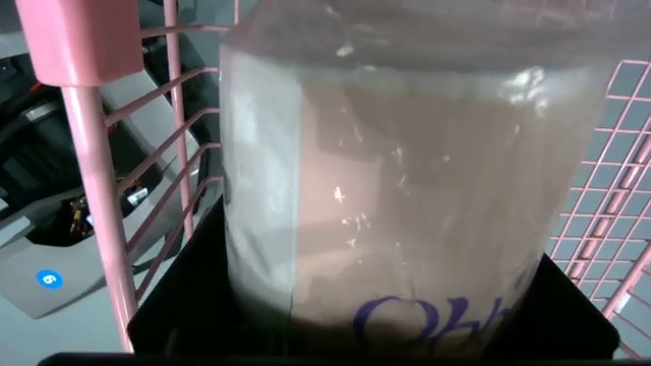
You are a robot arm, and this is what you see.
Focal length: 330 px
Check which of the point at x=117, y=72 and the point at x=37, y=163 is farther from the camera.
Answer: point at x=37, y=163
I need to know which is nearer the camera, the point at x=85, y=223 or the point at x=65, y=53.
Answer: point at x=65, y=53
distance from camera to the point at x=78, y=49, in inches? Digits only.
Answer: 3.6
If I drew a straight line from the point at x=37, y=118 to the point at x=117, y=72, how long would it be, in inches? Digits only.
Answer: 24.6
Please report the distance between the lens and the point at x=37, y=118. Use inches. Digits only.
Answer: 22.2
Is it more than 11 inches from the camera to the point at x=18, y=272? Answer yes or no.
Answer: Yes
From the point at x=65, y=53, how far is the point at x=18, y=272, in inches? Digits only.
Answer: 31.6
